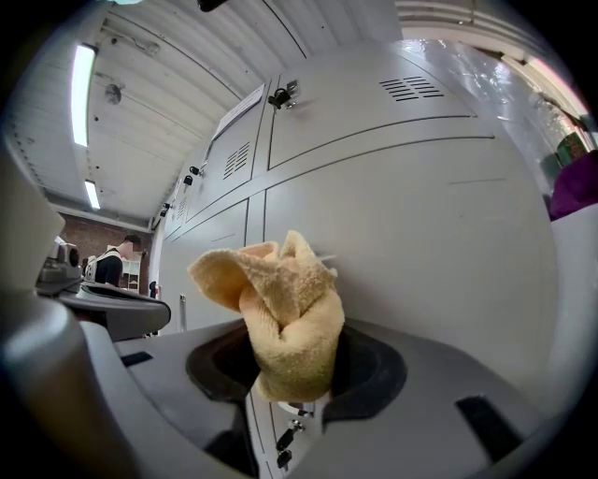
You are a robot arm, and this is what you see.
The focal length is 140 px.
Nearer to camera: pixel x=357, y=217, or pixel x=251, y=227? Pixel x=357, y=217
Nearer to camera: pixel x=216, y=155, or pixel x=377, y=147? Pixel x=377, y=147
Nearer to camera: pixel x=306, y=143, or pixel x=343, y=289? Pixel x=343, y=289
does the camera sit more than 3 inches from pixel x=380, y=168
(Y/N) Y
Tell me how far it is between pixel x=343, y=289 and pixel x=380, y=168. About 4.1 inches
